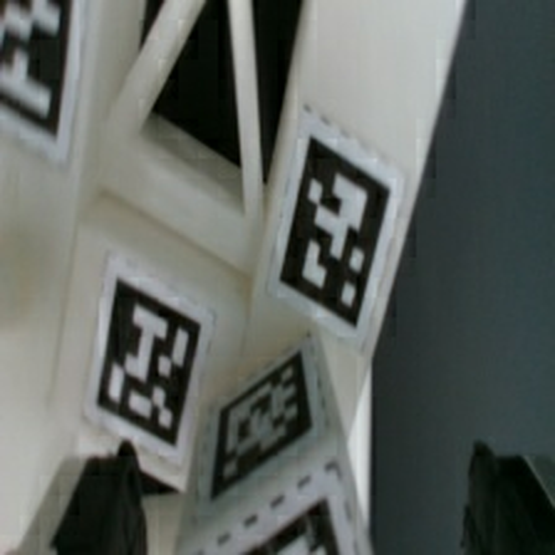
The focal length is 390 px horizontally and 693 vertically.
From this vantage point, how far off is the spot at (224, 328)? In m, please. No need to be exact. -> Roughly 0.10 m.
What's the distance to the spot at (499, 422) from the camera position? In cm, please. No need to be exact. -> Roughly 22 cm from the viewpoint.
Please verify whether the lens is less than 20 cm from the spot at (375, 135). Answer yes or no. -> Yes.
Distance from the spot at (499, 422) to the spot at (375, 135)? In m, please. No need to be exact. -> Roughly 0.17 m in a straight line.
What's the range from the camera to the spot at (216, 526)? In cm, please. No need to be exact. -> It's 7 cm away.
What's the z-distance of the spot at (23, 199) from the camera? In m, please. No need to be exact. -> It's 0.09 m away.
